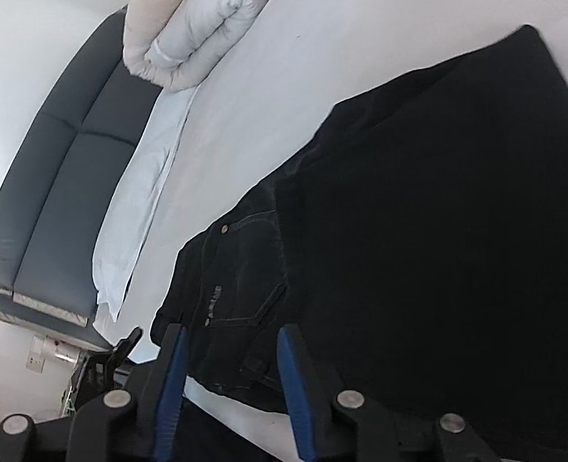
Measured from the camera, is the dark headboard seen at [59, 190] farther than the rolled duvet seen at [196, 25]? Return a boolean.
true
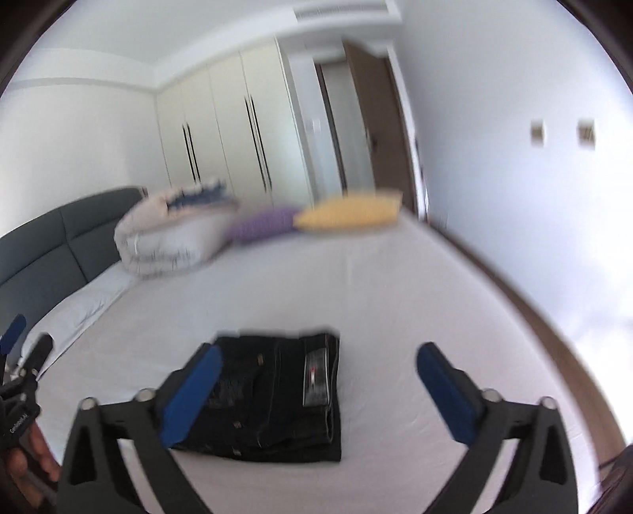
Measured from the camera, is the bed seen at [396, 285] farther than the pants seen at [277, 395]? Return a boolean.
true
